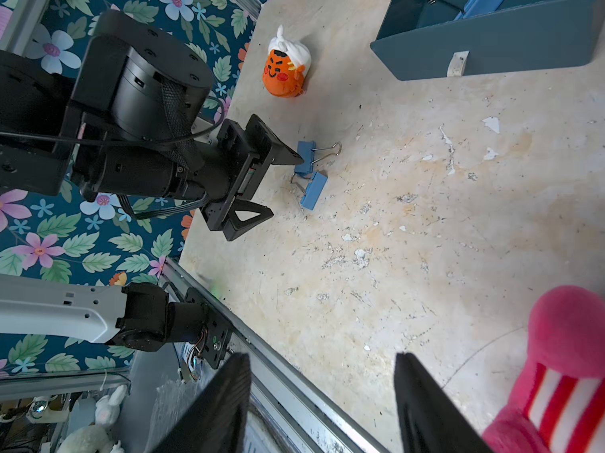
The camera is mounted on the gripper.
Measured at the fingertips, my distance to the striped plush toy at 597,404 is 13.8 cm.
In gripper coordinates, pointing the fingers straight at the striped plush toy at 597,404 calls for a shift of 13.1 cm right and 4.3 cm down.
